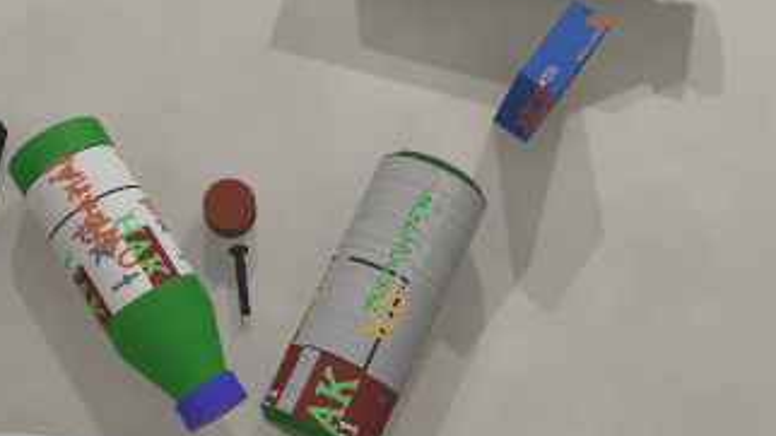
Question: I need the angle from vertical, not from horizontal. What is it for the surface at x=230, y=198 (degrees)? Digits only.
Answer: 90

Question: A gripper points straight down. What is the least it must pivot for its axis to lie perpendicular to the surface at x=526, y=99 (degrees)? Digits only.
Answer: 90

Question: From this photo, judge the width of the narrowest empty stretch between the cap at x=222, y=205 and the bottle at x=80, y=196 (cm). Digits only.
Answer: 1.9

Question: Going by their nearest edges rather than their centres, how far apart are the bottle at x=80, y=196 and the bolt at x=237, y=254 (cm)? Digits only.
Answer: 1.5

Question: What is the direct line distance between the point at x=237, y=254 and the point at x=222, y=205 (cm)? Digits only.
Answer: 2.4

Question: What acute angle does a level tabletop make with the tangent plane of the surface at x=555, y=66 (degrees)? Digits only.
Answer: 1

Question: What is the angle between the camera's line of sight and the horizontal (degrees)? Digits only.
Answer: 73

